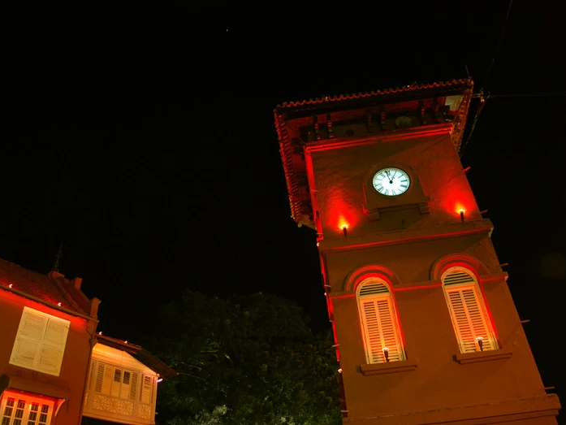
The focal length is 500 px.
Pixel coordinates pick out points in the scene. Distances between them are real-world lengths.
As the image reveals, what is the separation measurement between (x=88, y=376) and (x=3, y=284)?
460cm

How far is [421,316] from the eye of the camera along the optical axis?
456 inches

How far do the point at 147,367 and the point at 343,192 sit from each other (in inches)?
539

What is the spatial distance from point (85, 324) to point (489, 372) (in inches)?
586

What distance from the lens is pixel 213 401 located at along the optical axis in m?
24.2

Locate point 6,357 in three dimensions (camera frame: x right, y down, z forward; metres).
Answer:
(-9.21, 4.85, 16.38)

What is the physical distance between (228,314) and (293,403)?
5.71 meters

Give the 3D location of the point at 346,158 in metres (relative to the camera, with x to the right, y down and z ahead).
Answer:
(1.83, -1.55, 14.45)

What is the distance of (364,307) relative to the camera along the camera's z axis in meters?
12.0

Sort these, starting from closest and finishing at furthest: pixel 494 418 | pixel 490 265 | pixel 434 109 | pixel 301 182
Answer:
1. pixel 494 418
2. pixel 490 265
3. pixel 434 109
4. pixel 301 182

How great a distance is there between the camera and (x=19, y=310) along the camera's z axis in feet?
57.0

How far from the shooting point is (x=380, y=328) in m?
11.7

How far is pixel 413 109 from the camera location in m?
14.8

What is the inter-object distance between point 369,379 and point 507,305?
3.63 meters

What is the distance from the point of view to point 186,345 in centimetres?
2542

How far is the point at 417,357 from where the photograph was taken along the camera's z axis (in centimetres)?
1106

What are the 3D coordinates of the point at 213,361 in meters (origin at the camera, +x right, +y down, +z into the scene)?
(-3.59, 7.72, 25.78)

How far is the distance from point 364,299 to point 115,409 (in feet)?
43.0

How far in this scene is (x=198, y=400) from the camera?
24191 millimetres

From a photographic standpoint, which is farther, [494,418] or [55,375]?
[55,375]

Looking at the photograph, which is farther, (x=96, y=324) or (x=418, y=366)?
(x=96, y=324)

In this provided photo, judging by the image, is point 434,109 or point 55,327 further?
point 55,327

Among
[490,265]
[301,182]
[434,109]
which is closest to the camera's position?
[490,265]
